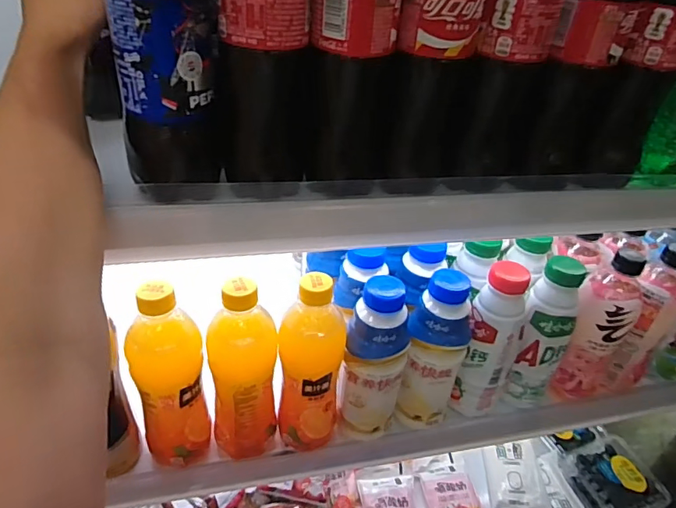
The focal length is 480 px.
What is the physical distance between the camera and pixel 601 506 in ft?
2.33

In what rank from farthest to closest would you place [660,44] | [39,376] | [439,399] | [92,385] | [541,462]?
[541,462] → [439,399] → [660,44] → [92,385] → [39,376]

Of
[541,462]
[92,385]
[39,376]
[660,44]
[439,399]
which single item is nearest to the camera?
[39,376]

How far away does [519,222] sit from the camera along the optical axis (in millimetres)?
460

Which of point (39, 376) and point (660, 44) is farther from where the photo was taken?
point (660, 44)

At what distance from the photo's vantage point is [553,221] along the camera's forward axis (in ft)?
1.53

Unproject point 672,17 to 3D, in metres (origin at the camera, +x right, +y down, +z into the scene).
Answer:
(0.257, -0.181, 0.361)

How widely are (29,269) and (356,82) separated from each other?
0.24 m

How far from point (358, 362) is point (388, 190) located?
6.59 inches

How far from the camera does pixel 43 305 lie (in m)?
0.25

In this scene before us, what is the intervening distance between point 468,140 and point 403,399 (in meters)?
0.28

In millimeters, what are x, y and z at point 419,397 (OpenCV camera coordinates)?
(88, 153, 516)

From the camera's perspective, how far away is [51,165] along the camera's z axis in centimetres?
28.6

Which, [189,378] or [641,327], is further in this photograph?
[641,327]

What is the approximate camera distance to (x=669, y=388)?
0.63 m

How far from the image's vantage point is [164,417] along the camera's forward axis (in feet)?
1.45

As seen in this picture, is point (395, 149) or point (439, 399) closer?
point (395, 149)

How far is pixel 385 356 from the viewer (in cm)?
46.1

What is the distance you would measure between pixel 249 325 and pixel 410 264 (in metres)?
0.19

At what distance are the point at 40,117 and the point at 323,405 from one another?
33.7 centimetres

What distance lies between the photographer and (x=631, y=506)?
0.71 metres

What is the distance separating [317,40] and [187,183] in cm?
14.5

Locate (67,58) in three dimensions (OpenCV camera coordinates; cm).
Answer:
(-18.8, -13.6, 34.6)
